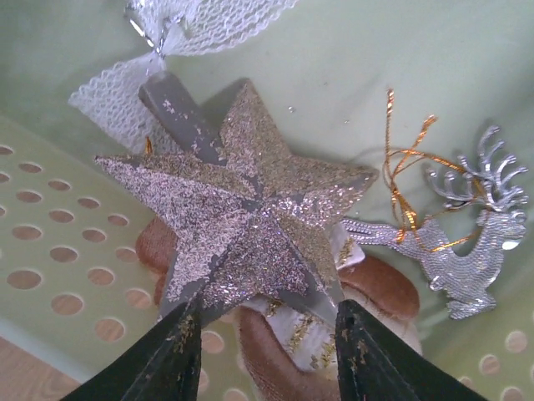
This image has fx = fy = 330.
**Give the two-axis move, ignoring depth, that centers the gripper on the pale fabric ornament near (175, 27). [centimeters] Positive means right and down.**
(-3.5, -7.9)

**If the jaws kept going straight ahead, would they pass within 3.4 centimeters of the silver glitter star near (249, 219)? Reply YES or NO.**
YES

**how far ahead of the gripper tips is the silver glitter star near (249, 219) along its axis
[centimeters]**
2.0

**How far forward, along the gripper's axis, is the pale fabric ornament near (175, 27) from the tips of the jaws? [centimeters]**
6.9

